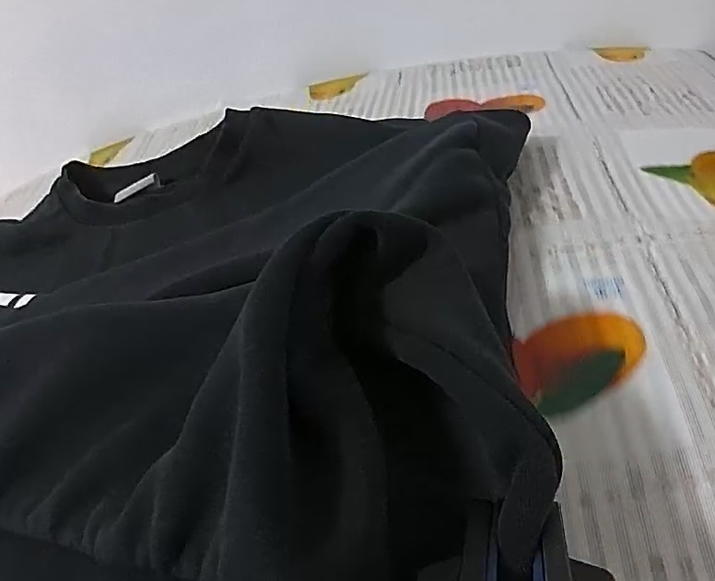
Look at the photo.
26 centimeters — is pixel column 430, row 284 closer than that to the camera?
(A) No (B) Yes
(B)
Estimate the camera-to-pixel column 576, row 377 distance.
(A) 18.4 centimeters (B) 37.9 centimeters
(A)
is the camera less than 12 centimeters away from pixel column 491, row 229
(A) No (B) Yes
(A)
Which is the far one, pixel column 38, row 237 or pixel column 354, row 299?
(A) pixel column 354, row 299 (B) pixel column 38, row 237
(B)
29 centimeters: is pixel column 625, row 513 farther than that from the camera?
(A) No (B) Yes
(A)
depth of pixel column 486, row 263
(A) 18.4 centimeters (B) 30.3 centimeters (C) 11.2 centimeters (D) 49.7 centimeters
(A)
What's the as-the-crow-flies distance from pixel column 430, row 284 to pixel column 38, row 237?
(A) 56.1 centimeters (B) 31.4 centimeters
(B)
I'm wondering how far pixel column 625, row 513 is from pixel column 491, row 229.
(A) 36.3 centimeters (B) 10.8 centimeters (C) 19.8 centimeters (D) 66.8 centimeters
(B)
